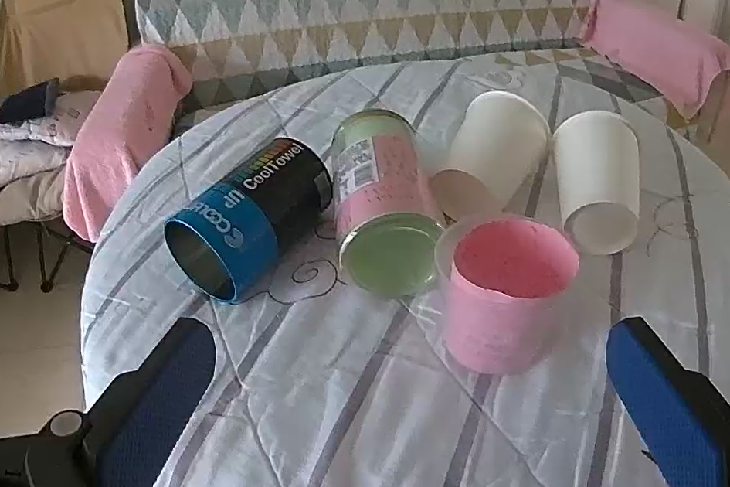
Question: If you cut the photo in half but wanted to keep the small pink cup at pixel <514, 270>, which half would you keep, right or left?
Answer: right

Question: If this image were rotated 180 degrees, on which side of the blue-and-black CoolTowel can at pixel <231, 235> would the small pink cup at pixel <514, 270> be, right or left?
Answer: left

